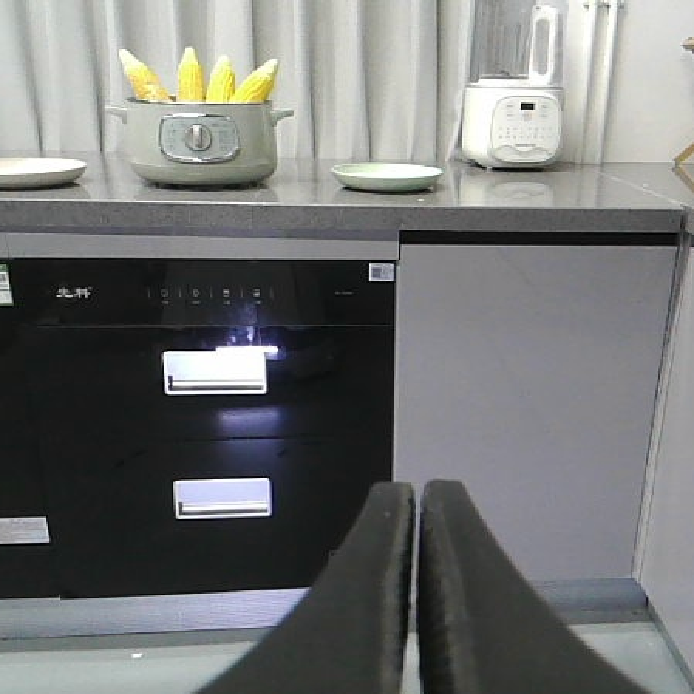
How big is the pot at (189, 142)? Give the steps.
Real size ≈ 23.5 cm
Opposite edges: (128, 141), (276, 144)
Size in the image = √((276 − 128)² + (144 − 141)²) = 148 px
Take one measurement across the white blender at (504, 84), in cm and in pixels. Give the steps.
Real size ≈ 18.8 cm
Opposite edges: (469, 84), (560, 84)
Size in the image = 560 − 469 = 91 px
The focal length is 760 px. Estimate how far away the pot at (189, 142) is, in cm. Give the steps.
Distance from the camera = focal length × real size / size in the image = 760 × 23.5 / 148 = 120.7 cm
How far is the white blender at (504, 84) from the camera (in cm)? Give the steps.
Distance from the camera = focal length × real size / size in the image = 760 × 18.8 / 91 = 157.0 cm
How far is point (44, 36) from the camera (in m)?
1.627
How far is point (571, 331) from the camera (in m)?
1.283
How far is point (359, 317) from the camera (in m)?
1.244
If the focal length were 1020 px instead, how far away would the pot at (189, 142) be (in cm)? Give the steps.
Distance from the camera = focal length × real size / size in the image = 1020 × 23.5 / 148 = 162.0 cm
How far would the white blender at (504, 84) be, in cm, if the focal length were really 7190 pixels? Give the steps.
Distance from the camera = focal length × real size / size in the image = 7190 × 18.8 / 91 = 1485.4 cm
